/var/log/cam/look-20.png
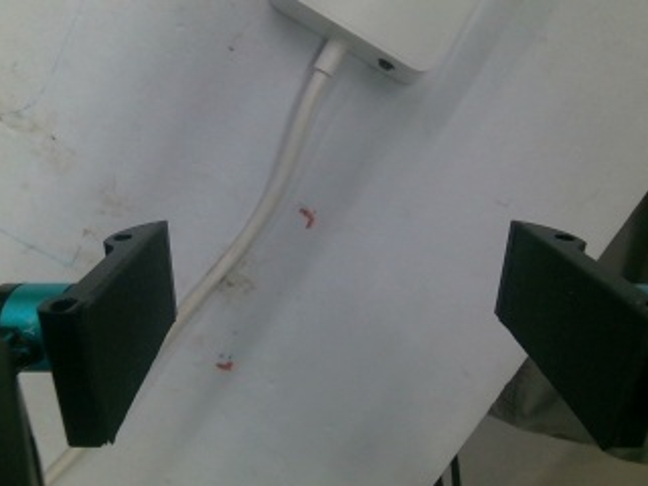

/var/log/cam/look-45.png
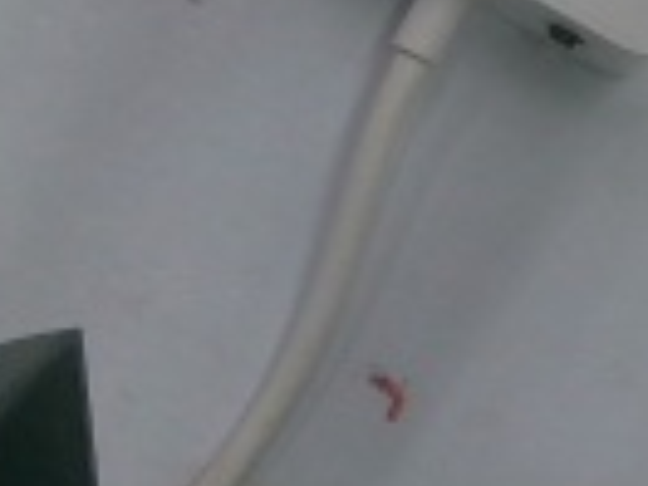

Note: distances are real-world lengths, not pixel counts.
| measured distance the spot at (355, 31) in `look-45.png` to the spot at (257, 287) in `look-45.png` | 5.7 cm |
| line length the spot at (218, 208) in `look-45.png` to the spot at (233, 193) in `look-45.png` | 0.5 cm |
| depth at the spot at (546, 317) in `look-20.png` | 9.5 cm |
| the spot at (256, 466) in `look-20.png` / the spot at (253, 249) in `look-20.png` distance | 13.1 cm |
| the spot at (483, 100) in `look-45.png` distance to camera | 22.8 cm |
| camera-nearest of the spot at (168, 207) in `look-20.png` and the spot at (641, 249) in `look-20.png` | the spot at (168, 207) in `look-20.png` |
